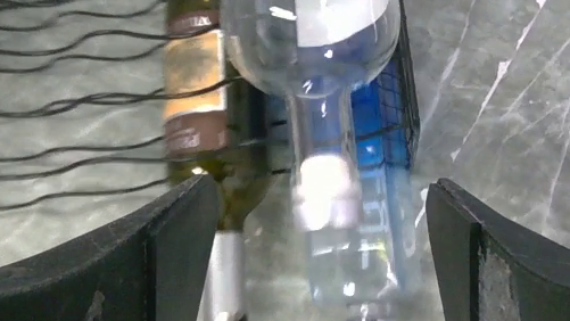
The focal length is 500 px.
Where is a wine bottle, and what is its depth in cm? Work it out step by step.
Pixel: (216, 118)
Edges: (165, 140), (266, 134)
Size in the image = √((266 − 165)² + (140 − 134)²) = 101 px
Real size ≈ 6.7 cm
Depth = focal length × real size / size in the image = 500 × 6.7 / 101 = 33.2 cm
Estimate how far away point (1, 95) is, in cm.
43.3
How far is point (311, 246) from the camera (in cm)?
31.4
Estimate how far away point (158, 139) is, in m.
0.407
